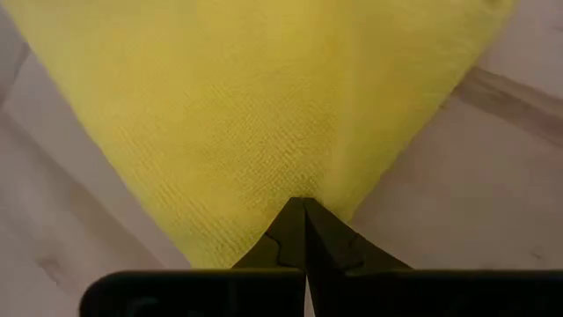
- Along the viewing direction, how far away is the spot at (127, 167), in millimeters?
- Its depth is about 133 millimeters.
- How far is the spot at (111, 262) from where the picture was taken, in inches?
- The spot at (111, 262) sits about 5.4 inches away.
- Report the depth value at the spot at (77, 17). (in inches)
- 5.7 inches.
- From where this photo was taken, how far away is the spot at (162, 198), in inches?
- Its depth is about 5.0 inches.
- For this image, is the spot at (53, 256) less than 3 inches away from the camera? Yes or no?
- No.
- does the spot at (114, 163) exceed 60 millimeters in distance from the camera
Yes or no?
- Yes.
